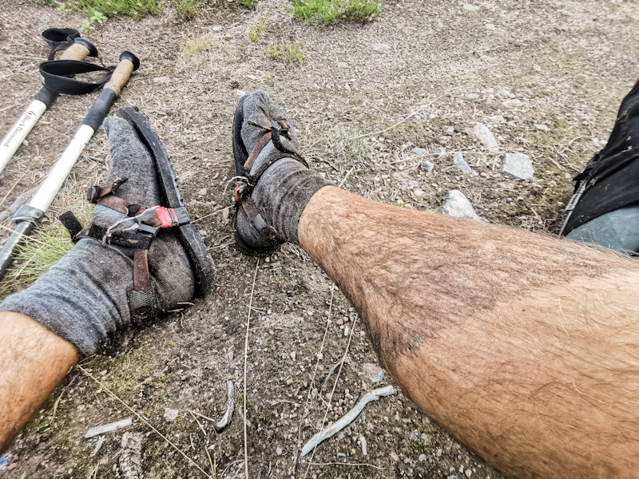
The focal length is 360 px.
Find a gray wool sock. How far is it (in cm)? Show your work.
Pixel: (278, 177)
Opposite edges: (263, 93), (283, 239)
Span in the image = √((283 - 263)² + (239 - 93)²) = 147 px
Real span ≈ 20.5 cm
Depth = focal length · real span / span in the image = 360 · 20.5 / 147 = 50.2 cm
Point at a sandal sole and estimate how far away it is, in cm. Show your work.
Pixel: (173, 201)
Opposite edges: (132, 108), (208, 289)
Span in the image = √((208 - 132)² + (289 - 108)²) = 196 px
Real span ≈ 28.9 cm
Depth = focal length · real span / span in the image = 360 · 28.9 / 196 = 53.1 cm
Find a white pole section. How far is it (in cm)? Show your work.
Pixel: (61, 169)
Opposite edges: (36, 207), (89, 126)
Span in the image = √((89 - 36)² + (207 - 126)²) = 97 px
Real span ≈ 15.8 cm
Depth = focal length · real span / span in the image = 360 · 15.8 / 97 = 58.6 cm
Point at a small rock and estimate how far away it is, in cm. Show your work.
Pixel: (458, 207)
Opposite edges: (444, 199), (484, 219)
Span in the image = √((484 - 444)² + (219 - 199)²) = 45 px
Real span ≈ 7.3 cm
Depth = focal length · real span / span in the image = 360 · 7.3 / 45 = 58.4 cm
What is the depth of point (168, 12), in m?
0.883
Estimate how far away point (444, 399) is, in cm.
29.9
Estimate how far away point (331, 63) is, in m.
0.800
